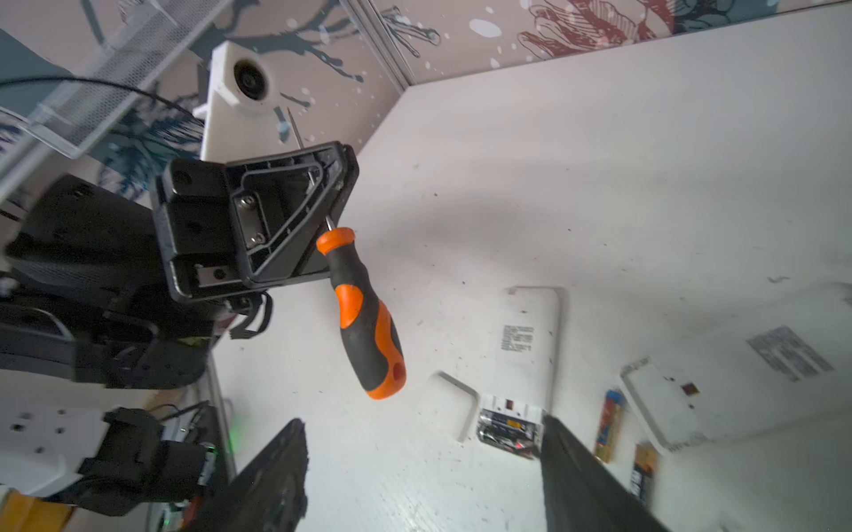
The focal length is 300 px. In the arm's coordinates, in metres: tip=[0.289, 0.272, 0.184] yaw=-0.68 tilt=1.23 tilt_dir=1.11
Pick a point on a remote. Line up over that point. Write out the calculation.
Remote: at (525, 350)
Spot straight below the gripper: (549, 485)
Error right in the picture ~ 0.007 m (measured in the arm's xy plane; from this camera angle, the point appears left of the landing spot)
Error up in the picture ~ 0.083 m
Picture right, in the arm's axes = (cos(yaw), sin(yaw)) = (cos(-0.68), sin(-0.68)) = (0.778, -0.629)
Picture up, in the arm's axes = (-sin(yaw), cos(yaw)) = (0.629, 0.778)
Move = error right * picture right + error up * picture up = 0.007 * (0.778, -0.629) + 0.083 * (0.629, 0.778) = (0.058, 0.060) m
New position = tip + move = (0.289, 0.272) + (0.058, 0.060) = (0.347, 0.332) m
Distance to move = sqrt(0.058**2 + 0.060**2) = 0.083 m
Lined up before the move (within 0.02 m)? 0.083 >= 0.02, so no
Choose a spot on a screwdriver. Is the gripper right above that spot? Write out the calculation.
Screwdriver: at (364, 322)
Spot straight below the gripper: (549, 485)
Error right in the picture ~ -0.031 m
Error up in the picture ~ 0.047 m
Picture right, in the arm's axes = (cos(yaw), sin(yaw)) = (cos(-0.68), sin(-0.68)) = (0.778, -0.629)
Picture up, in the arm's axes = (-sin(yaw), cos(yaw)) = (0.629, 0.778)
Move = error right * picture right + error up * picture up = -0.031 * (0.778, -0.629) + 0.047 * (0.629, 0.778) = (0.005, 0.056) m
New position = tip + move = (0.289, 0.272) + (0.005, 0.056) = (0.294, 0.328) m
Distance to move = sqrt(0.005**2 + 0.056**2) = 0.056 m
Lined up (within 0.02 m)? 0.056 >= 0.02, so no
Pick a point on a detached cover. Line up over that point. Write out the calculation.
Detached cover: at (454, 404)
Spot straight below the gripper: (549, 485)
Error right in the picture ~ -0.064 m
Error up in the picture ~ 0.057 m
Picture right, in the arm's axes = (cos(yaw), sin(yaw)) = (cos(-0.68), sin(-0.68)) = (0.778, -0.629)
Picture up, in the arm's axes = (-sin(yaw), cos(yaw)) = (0.629, 0.778)
Move = error right * picture right + error up * picture up = -0.064 * (0.778, -0.629) + 0.057 * (0.629, 0.778) = (-0.014, 0.085) m
New position = tip + move = (0.289, 0.272) + (-0.014, 0.085) = (0.275, 0.357) m
Distance to move = sqrt((-0.014)**2 + 0.085**2) = 0.086 m
Lined up before the move (within 0.02 m)? 0.086 >= 0.02, so no
